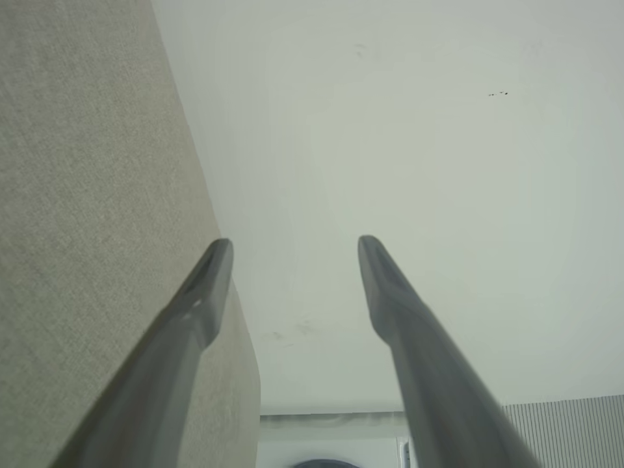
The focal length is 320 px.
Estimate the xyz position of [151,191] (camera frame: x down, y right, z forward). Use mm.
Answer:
(-37, -141, 274)

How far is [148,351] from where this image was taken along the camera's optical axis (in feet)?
0.215

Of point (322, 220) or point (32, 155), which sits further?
point (322, 220)

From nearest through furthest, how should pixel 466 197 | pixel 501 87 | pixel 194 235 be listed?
pixel 194 235
pixel 501 87
pixel 466 197

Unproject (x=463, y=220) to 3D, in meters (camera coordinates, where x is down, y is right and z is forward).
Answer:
(-0.031, 0.351, 0.743)

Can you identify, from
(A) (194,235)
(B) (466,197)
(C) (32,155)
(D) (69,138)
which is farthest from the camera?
(B) (466,197)

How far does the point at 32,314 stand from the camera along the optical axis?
15.6 centimetres

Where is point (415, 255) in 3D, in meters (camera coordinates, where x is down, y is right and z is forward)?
(0.053, 0.255, 0.799)

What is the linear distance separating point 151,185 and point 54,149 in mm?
103

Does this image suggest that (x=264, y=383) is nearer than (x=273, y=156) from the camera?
No

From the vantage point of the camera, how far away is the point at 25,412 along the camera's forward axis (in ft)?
0.494

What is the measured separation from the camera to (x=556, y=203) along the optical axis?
72.6 cm

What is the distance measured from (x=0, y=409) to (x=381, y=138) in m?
0.614

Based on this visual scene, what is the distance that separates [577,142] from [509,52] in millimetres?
263

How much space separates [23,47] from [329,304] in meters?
0.815

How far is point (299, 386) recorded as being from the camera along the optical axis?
1133 mm

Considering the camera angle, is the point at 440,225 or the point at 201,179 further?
the point at 440,225

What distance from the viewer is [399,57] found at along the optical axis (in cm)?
53.2

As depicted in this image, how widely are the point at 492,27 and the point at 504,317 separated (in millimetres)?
793

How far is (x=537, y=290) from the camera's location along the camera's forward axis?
893mm

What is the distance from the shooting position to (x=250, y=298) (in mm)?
859

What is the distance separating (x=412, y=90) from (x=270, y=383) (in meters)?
1.007

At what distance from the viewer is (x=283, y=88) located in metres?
0.551
